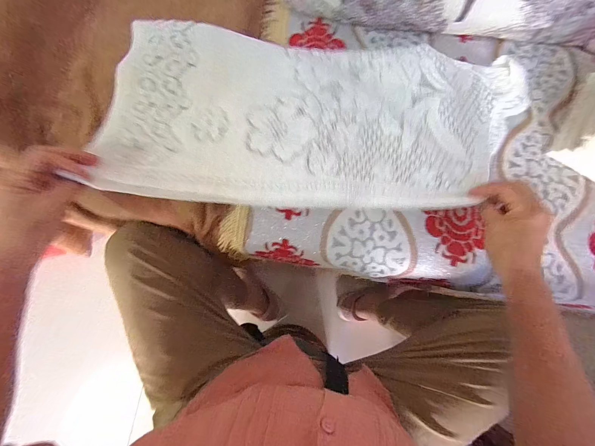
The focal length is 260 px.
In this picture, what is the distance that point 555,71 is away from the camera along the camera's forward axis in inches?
20.28

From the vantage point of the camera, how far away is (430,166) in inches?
15.80

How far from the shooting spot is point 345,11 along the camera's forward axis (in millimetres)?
481

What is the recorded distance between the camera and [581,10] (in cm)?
45.6

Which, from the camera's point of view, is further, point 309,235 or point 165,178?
point 309,235

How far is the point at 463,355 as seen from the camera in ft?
1.338

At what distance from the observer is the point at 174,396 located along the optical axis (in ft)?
1.303

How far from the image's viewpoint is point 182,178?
0.358m

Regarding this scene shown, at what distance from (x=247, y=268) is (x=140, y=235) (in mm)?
356

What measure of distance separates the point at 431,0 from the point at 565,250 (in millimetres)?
483

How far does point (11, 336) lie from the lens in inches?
10.98

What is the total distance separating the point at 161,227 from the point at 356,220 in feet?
1.149

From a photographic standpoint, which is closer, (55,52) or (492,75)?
(55,52)

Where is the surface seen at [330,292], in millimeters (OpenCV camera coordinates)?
(104, 220, 830)

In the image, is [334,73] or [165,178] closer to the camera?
[165,178]

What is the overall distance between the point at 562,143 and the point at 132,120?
71.0 cm

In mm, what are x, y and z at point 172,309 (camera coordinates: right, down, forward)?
(-209, 145, 439)

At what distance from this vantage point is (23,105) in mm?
387

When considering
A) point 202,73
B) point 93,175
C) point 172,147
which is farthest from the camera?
point 202,73

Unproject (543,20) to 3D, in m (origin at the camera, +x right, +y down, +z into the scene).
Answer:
(0.433, -0.357, 0.462)

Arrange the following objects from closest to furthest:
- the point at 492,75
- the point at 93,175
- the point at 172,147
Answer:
the point at 93,175, the point at 172,147, the point at 492,75

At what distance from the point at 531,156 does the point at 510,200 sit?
0.219 meters

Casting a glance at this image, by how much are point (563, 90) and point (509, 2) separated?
0.212 metres
